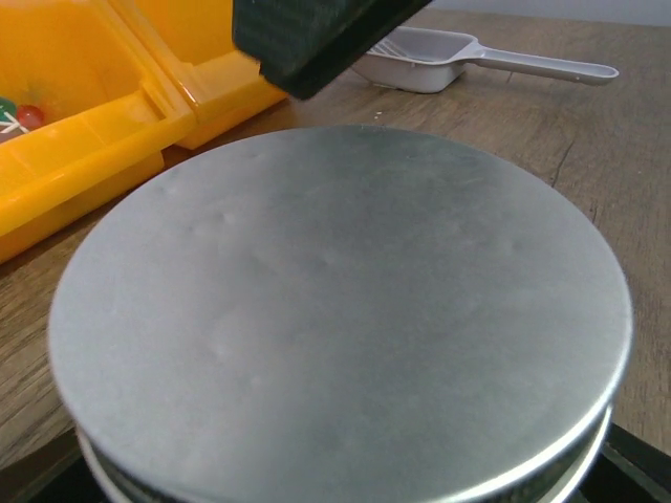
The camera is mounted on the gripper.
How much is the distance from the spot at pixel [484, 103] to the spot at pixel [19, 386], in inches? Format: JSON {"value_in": 11}
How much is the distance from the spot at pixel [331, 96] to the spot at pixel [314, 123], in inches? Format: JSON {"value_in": 2}
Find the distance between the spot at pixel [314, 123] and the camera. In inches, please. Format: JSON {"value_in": 10}
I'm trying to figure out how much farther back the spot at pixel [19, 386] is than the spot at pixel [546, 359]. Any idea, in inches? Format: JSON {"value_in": 3}
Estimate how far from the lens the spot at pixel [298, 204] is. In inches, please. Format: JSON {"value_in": 3}
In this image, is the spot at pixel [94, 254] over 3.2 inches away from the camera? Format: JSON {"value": false}
